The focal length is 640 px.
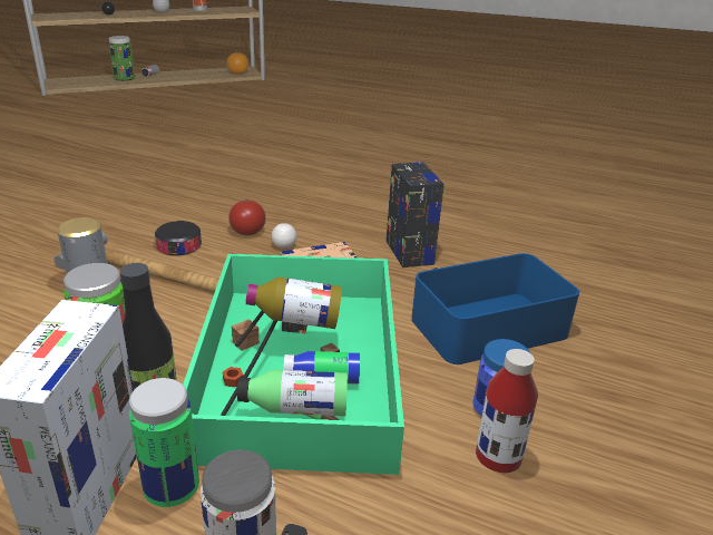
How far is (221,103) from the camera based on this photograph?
6.709ft

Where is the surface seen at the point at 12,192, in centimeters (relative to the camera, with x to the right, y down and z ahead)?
(-77.1, -16.9, 138.6)

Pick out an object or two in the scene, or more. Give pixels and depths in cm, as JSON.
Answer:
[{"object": "bottle", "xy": [325, 363], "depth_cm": 85.3}, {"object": "bin", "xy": [491, 294], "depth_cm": 107.9}, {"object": "box", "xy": [413, 213], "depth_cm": 111.5}]

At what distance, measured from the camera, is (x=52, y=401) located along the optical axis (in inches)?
21.41

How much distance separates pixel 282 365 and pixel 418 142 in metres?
1.03

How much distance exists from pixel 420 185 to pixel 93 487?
69.4cm

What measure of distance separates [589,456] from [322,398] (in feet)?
1.09

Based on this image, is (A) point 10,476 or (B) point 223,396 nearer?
(A) point 10,476

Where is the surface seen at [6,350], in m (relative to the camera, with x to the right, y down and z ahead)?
(-0.514, 0.122, 0.906)

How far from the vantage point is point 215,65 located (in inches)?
98.45

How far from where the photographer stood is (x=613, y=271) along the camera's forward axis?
1.19 metres

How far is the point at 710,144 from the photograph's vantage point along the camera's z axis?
1.84 metres

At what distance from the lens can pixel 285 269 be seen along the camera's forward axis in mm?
1039

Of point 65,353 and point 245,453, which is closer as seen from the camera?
point 65,353

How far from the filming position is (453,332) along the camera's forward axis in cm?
90.6

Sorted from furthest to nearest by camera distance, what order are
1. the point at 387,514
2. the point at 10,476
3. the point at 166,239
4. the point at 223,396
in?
the point at 166,239 > the point at 223,396 > the point at 387,514 > the point at 10,476

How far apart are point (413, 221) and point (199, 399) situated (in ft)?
1.63

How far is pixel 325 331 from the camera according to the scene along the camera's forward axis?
3.216 feet
